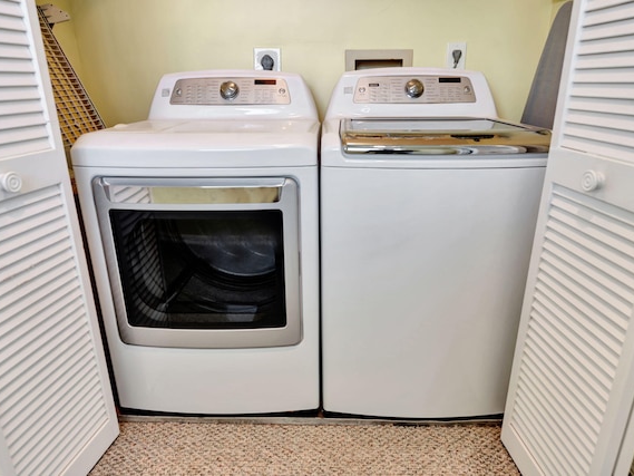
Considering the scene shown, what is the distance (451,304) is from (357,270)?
0.87ft

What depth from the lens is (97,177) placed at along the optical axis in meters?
1.01

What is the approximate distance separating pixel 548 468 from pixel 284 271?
0.77 metres

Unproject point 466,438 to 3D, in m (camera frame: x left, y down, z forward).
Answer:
(-0.43, 0.58, 1.22)

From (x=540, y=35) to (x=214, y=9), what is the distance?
122 centimetres

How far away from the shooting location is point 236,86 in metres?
1.44

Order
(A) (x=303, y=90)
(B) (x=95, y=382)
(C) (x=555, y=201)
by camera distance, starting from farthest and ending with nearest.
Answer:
1. (A) (x=303, y=90)
2. (B) (x=95, y=382)
3. (C) (x=555, y=201)

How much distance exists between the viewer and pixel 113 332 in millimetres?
1181

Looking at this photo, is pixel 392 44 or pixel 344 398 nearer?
pixel 344 398

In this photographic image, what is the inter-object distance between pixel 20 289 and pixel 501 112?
167 centimetres

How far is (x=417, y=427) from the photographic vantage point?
4.13 feet

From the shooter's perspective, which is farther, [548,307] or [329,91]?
[329,91]

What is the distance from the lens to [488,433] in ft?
4.05

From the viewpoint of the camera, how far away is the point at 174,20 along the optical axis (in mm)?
1591

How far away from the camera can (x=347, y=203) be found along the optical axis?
1.01 m

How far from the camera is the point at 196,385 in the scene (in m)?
1.22

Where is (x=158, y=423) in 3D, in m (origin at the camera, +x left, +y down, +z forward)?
(0.48, 0.56, 1.29)

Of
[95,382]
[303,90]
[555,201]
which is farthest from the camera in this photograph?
[303,90]

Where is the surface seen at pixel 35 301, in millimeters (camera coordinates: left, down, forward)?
(590, 133, 896)

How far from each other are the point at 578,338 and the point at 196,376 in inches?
37.9

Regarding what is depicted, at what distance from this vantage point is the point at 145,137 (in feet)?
3.30

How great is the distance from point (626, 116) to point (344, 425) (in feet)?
3.46
